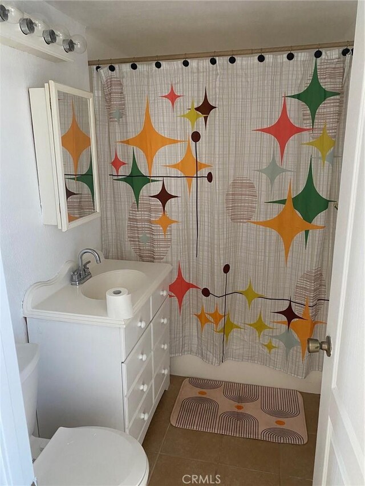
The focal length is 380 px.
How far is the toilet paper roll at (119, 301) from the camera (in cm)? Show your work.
Opposite edges: (119, 287), (119, 319)
True size ≈ 13.9 cm
Size in pixels = 319 − 287 = 32 px
Depth = focal length × true size ÷ size in pixels = 380 × 13.9 ÷ 32 = 165.1 cm
